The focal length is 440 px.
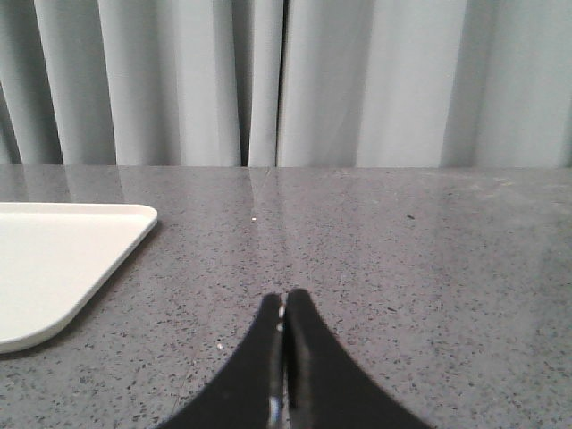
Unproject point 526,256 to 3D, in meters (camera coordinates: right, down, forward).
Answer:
(0.203, 0.044, 0.370)

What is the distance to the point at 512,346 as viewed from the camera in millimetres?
264

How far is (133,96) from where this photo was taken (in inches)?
24.61

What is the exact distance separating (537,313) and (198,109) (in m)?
0.484

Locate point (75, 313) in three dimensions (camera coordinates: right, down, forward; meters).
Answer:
(-0.135, 0.071, 0.287)

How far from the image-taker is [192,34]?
1.930ft

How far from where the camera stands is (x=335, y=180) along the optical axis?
22.69 inches

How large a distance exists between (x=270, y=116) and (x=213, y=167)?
0.364 ft

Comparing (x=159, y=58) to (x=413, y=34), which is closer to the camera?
(x=413, y=34)

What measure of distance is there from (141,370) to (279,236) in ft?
0.634

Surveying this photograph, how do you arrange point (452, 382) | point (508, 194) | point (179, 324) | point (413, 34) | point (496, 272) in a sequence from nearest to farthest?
1. point (452, 382)
2. point (179, 324)
3. point (496, 272)
4. point (508, 194)
5. point (413, 34)

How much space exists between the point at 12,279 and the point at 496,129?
2.010ft

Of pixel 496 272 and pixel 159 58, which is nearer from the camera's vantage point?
pixel 496 272

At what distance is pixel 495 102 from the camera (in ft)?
2.042

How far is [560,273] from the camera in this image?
1.126ft

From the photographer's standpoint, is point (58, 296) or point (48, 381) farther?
point (58, 296)

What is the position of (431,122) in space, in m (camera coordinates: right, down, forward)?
(0.204, -0.112, 0.611)

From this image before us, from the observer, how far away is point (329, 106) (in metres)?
0.629

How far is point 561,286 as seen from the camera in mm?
326

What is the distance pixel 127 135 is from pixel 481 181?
49.0 centimetres

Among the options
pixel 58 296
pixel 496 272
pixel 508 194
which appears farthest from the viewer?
pixel 508 194

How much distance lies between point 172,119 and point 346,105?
0.259 meters

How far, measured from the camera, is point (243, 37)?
0.601m
